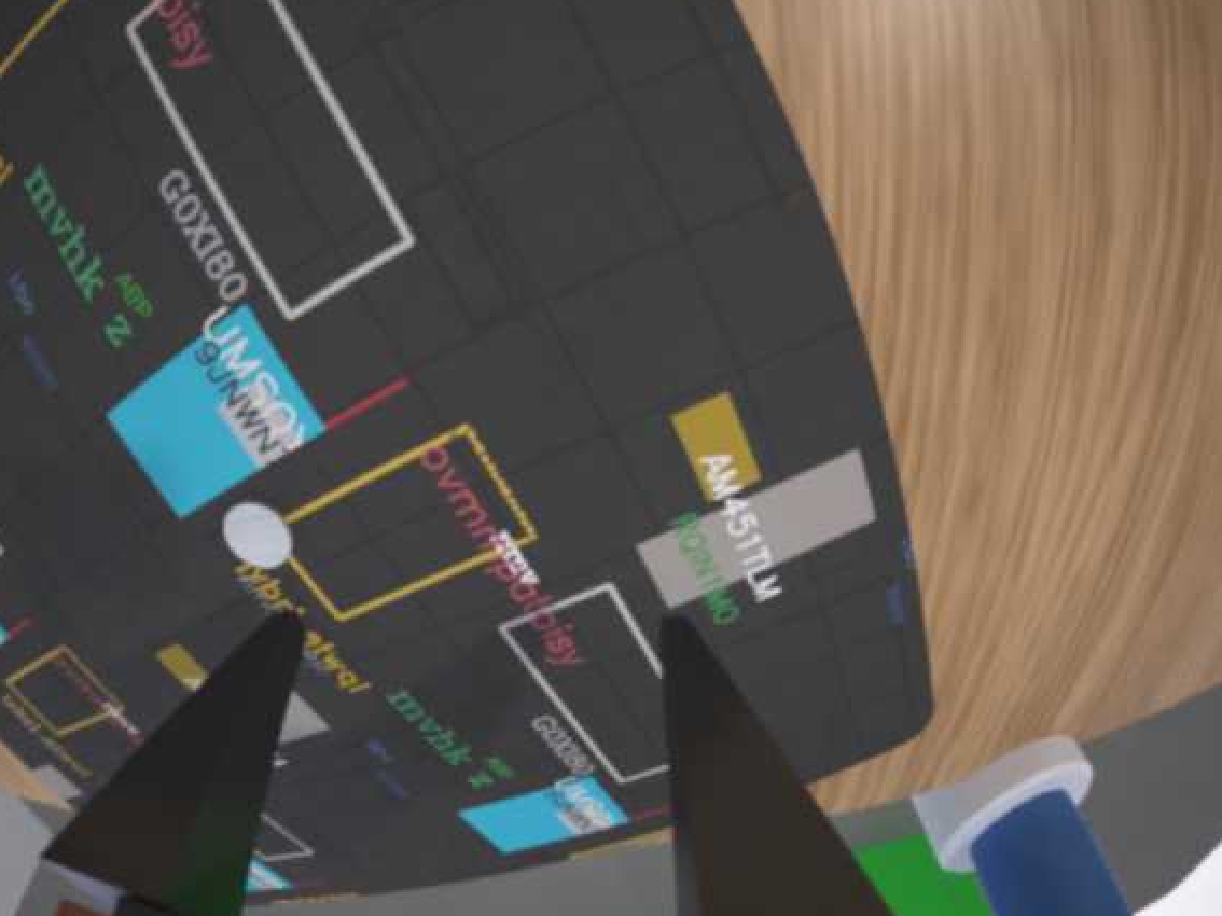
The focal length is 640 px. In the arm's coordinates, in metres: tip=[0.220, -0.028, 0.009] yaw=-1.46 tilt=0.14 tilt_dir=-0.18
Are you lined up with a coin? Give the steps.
Coin: at (257, 533)
Spot straight below the gripper: (486, 539)
Gap right in the picture ≈ -0.063 m
Gap up in the picture ≈ 0.004 m
Picture right, in the arm's axes = (cos(yaw), sin(yaw)) = (cos(-1.46), sin(-1.46)) = (0.111, -0.994)
Picture up, in the arm's axes = (-sin(yaw), cos(yaw)) = (0.994, 0.111)
Move = gap right × picture right + gap up × picture up = -0.063 × (0.111, -0.994) + 0.004 × (0.994, 0.111) = (-0.003, 0.063) m
New position = tip + move = (0.220, -0.028) + (-0.003, 0.063) = (0.217, 0.035) m
Distance to move = √((-0.003)² + 0.063²) = 0.063 m
Lined up (within 0.02 m)? 0.063 ≥ 0.02, so no
